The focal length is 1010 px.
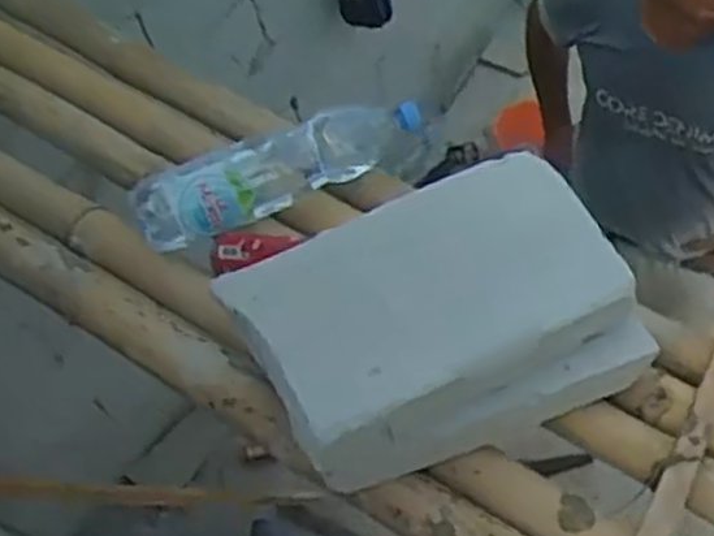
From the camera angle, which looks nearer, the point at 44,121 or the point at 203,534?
the point at 44,121

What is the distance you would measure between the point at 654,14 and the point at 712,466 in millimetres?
802

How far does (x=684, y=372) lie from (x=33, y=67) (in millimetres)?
979

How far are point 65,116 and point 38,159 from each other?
0.071 metres

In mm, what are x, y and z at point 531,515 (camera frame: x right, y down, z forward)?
(171, 244, 982)

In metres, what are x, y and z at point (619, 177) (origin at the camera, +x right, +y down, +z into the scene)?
(0.479, -0.165, 1.807)

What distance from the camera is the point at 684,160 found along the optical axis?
5.642 feet

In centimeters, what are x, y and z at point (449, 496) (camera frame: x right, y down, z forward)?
(9.2, 22.7, 99.9)

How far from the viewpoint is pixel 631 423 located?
1.061 metres

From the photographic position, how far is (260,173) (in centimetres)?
118.1

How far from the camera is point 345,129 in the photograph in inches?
47.21

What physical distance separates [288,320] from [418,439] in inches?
6.88

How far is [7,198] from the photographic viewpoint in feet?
4.391

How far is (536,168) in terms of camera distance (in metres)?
1.005

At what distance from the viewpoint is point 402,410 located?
0.912 meters

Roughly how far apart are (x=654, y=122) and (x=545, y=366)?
88.6cm

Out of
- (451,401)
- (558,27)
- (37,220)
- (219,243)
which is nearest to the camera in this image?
(451,401)

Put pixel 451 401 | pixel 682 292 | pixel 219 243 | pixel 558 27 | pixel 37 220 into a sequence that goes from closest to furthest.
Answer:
pixel 451 401 → pixel 219 243 → pixel 37 220 → pixel 558 27 → pixel 682 292

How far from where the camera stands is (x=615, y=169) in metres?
1.806

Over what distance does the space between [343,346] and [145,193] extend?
0.392 meters

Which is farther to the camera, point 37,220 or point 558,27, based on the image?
point 558,27

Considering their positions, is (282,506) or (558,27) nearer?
(558,27)

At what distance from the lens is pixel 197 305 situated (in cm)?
120.5
